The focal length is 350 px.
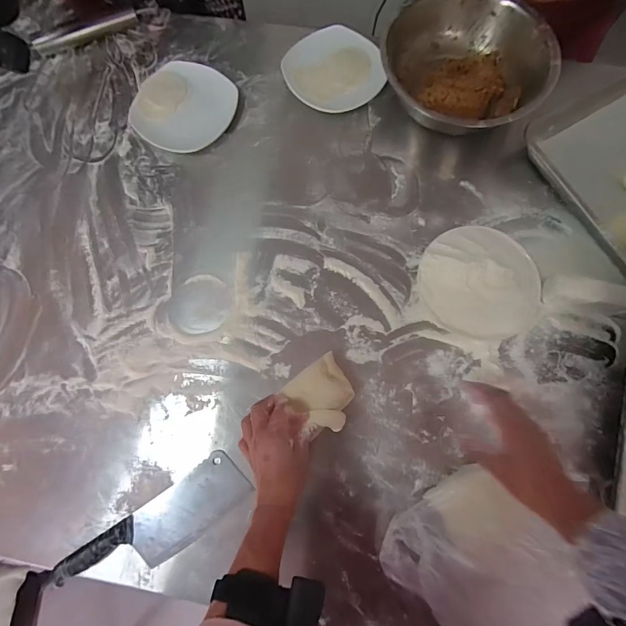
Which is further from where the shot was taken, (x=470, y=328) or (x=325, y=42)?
(x=325, y=42)

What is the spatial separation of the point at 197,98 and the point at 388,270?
478mm

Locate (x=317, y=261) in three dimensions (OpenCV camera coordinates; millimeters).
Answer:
(8, -86, 589)

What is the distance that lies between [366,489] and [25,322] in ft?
1.99

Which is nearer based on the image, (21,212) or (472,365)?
(472,365)

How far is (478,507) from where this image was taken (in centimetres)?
42.4

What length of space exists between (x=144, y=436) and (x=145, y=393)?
6.4 centimetres

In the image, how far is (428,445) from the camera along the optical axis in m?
0.52

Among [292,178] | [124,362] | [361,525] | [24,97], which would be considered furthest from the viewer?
[24,97]

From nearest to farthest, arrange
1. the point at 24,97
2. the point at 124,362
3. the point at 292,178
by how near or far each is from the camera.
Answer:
the point at 124,362
the point at 292,178
the point at 24,97

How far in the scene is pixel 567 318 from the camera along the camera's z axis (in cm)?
56.5

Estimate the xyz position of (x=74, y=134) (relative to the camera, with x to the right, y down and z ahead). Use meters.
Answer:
(-0.451, -0.336, 0.664)

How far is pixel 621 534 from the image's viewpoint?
289 millimetres

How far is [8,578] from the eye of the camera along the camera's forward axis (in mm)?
645

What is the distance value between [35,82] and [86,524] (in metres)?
0.82

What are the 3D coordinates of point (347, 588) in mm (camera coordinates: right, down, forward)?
(47, 376, 479)

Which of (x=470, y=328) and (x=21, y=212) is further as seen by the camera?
(x=21, y=212)

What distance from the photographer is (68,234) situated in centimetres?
61.3

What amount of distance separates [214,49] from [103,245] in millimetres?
457

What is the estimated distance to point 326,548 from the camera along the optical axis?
0.49 metres

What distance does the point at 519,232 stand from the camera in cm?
60.1

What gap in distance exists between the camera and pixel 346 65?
66.9 centimetres

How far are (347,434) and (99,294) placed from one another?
1.525ft
